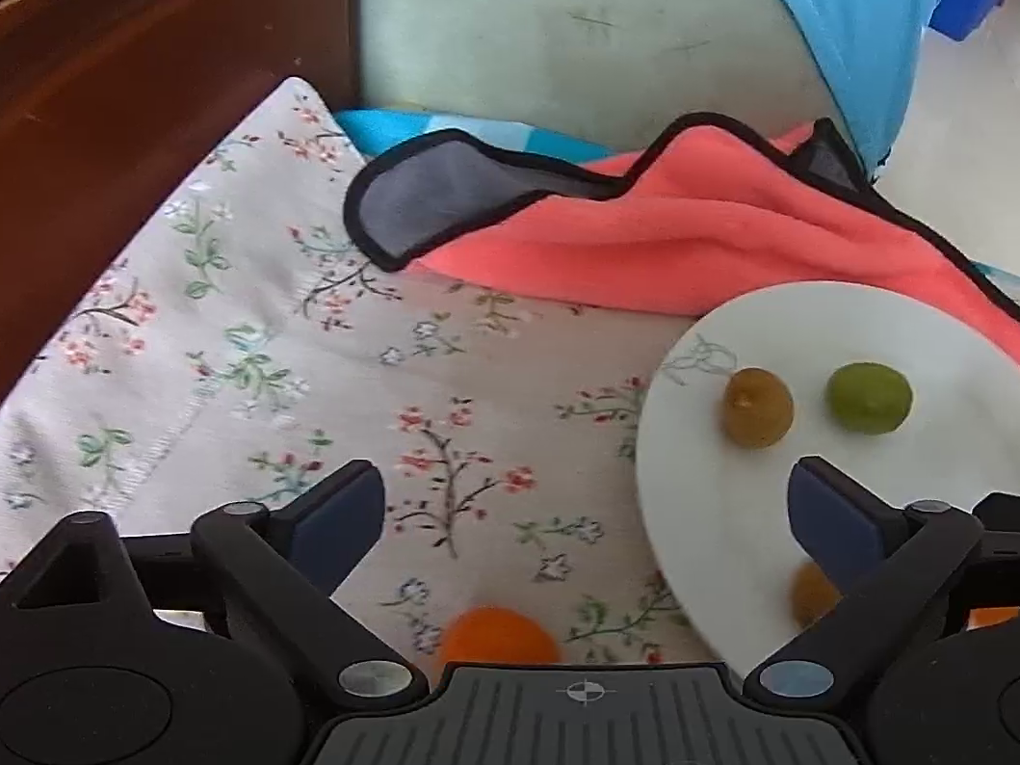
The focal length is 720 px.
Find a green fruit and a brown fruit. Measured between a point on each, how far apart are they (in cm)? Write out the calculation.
Green fruit: pixel (867, 397), depth ~ 26.4 cm
Brown fruit: pixel (755, 406), depth ~ 25.0 cm
Gap in the image plane ~ 4.9 cm
Depth gap = 26.4 - 25.0 = 1.4 cm
Distance = sqrt(gap in the image plane**2 + depth gap**2) = sqrt(4.9**2 + 1.4**2) = 5.1 cm
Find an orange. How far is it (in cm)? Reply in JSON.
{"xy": [487, 636], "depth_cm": 18.1}
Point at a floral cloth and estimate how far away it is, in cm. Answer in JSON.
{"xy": [241, 354], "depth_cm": 26.6}
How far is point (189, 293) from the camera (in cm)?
25.1
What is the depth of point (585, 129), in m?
0.408
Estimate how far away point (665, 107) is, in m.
0.385
